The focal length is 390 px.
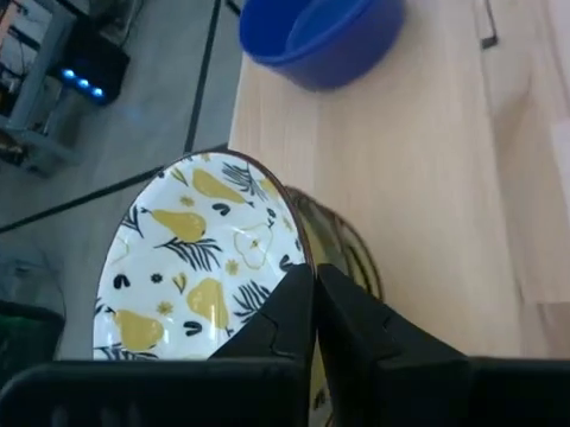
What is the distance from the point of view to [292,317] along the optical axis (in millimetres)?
72

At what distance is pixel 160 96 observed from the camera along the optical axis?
2.892 m

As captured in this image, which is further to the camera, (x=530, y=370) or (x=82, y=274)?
(x=82, y=274)

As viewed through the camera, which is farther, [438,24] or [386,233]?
[438,24]

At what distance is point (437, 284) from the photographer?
188 mm

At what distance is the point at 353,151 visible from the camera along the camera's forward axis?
25.1 centimetres

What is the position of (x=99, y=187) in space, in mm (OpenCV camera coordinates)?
(-1416, -194, 2901)

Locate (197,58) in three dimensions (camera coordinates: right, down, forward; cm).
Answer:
(-63.0, -111.6, 276.4)

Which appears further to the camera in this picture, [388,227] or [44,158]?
[44,158]

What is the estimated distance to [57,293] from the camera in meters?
2.632

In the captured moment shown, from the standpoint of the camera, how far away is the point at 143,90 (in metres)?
3.132

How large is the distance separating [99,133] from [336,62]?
11.574 ft

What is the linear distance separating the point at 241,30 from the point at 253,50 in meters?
0.021

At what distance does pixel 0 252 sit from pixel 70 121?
1.534 meters

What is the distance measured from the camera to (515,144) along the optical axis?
1.108 ft

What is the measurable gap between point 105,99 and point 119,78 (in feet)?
0.819

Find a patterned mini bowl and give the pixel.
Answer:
(195, 267)

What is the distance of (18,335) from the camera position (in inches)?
87.85
